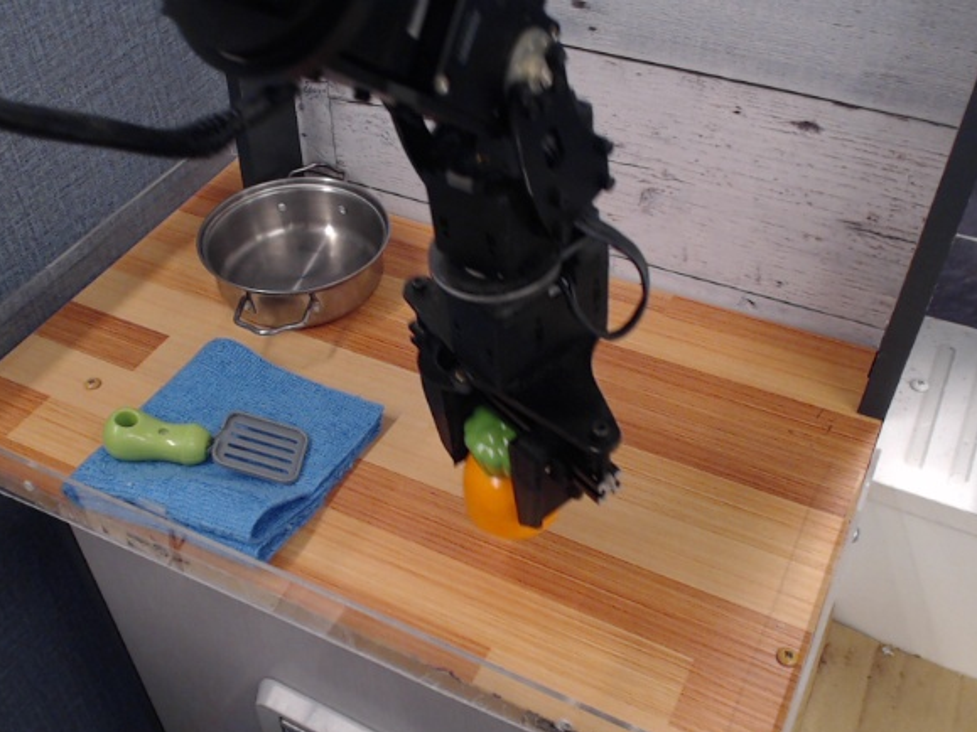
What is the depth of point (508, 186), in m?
0.267
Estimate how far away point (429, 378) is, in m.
0.365
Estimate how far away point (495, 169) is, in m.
0.272
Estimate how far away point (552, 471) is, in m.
0.331
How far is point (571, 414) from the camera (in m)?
0.317
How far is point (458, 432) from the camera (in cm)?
38.4
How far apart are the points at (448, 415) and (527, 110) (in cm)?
15.0
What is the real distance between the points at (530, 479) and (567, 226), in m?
0.091
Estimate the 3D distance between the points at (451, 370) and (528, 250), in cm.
7.8
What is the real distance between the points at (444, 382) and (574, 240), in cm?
8.0
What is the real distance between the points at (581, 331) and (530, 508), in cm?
6.6
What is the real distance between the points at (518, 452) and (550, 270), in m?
0.067
